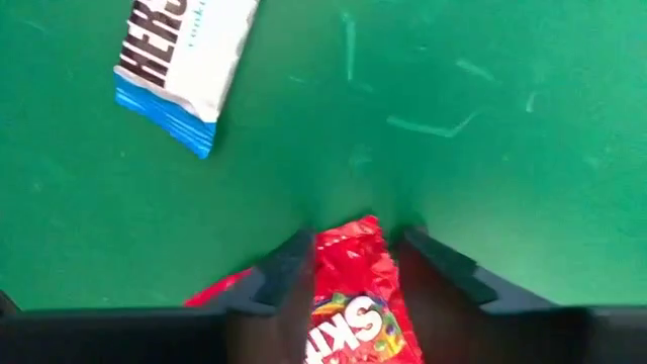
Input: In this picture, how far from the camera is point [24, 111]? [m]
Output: It's 0.10 m away.
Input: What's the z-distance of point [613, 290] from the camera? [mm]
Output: It's about 100 mm away.
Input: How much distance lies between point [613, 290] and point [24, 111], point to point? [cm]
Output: Just about 18 cm.
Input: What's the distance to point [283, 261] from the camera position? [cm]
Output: Somewhere near 7 cm.
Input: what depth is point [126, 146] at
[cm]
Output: The depth is 10 cm.
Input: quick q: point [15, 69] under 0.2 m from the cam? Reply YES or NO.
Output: YES
